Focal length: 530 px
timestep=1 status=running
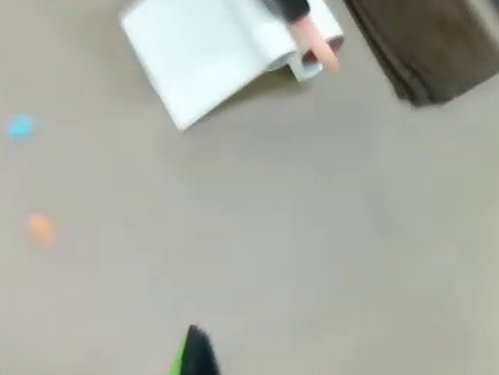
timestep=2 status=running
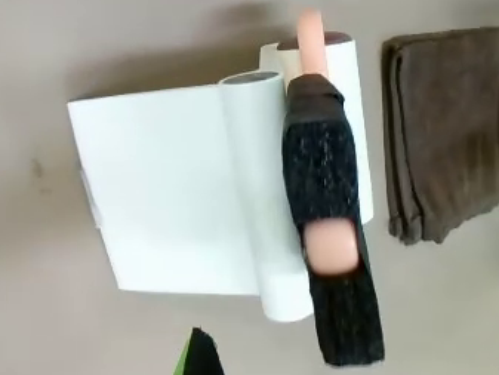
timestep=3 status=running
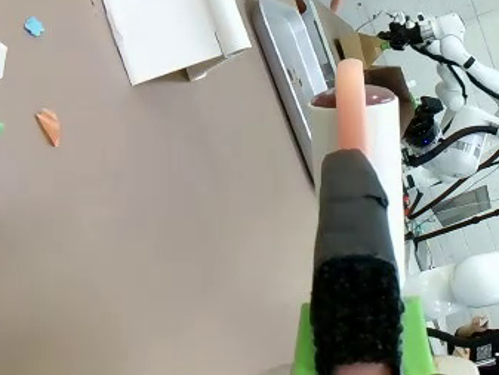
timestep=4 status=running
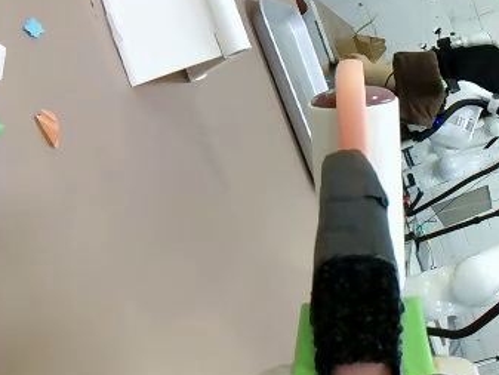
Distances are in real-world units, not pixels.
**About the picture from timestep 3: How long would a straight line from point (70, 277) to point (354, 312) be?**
25.3 cm

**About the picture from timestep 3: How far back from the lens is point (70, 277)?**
31.8 cm

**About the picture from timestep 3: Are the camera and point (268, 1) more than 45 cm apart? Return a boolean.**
True

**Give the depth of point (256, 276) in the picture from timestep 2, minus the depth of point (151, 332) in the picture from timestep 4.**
-13.8 cm

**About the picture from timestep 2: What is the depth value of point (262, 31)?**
30.4 cm

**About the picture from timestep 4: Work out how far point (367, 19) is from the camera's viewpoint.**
383.8 cm

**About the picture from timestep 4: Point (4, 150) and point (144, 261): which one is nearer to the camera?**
Point (4, 150)

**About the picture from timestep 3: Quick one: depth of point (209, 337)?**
44.4 cm

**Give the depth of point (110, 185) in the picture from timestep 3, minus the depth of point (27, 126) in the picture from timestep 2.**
14.1 cm

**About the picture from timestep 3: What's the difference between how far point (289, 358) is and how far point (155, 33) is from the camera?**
12.0 cm

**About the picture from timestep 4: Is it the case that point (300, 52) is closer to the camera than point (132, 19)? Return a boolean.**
False

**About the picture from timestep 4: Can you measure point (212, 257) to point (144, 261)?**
10.8 cm

